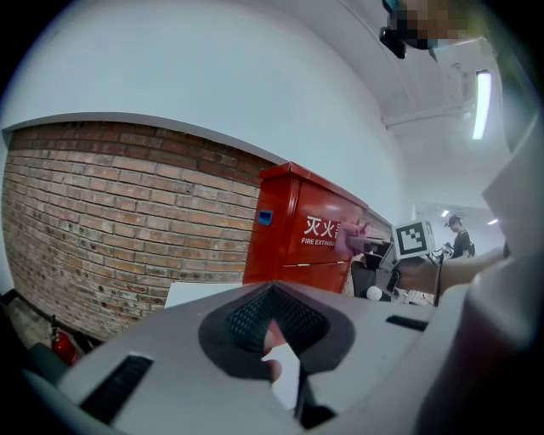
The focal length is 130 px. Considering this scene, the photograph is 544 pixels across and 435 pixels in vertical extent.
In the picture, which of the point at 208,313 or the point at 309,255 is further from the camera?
the point at 309,255

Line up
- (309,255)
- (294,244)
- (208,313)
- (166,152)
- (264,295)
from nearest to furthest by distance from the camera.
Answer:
(208,313) < (264,295) < (294,244) < (309,255) < (166,152)

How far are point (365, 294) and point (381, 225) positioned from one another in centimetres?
130.8

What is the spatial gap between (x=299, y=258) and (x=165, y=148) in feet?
2.26

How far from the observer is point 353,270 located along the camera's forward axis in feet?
3.51

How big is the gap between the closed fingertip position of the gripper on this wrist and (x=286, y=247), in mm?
167

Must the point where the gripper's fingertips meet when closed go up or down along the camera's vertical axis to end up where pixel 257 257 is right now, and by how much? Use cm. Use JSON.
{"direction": "down", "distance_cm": 5.7}

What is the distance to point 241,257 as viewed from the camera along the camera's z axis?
672 millimetres

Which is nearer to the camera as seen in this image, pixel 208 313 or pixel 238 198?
pixel 208 313

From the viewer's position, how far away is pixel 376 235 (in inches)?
63.94

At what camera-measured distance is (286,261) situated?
0.911 feet

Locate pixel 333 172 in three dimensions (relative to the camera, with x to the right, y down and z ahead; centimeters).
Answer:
(39.8, -29.1, 74.0)

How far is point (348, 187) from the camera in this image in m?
0.84

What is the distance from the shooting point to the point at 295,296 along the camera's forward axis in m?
0.08

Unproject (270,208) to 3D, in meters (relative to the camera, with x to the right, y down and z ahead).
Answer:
(0.000, -0.026, 0.323)

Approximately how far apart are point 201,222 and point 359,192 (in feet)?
3.73

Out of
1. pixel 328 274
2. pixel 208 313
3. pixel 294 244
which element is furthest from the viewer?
pixel 328 274

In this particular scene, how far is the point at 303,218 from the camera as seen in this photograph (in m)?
0.28

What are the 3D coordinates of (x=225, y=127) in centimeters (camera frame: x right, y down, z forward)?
(-17.4, -35.3, 42.3)

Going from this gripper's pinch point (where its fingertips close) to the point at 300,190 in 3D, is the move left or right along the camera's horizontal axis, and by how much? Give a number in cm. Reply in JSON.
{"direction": "right", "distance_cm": 5.7}

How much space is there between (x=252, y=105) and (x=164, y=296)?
3.323 feet

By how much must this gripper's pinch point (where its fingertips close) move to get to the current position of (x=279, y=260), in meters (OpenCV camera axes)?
(0.011, 0.037, 0.160)

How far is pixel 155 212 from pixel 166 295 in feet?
1.39

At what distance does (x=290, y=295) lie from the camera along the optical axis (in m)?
0.09

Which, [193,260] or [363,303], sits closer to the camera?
[363,303]

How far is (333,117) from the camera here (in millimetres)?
697

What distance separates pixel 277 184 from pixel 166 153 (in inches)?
21.12
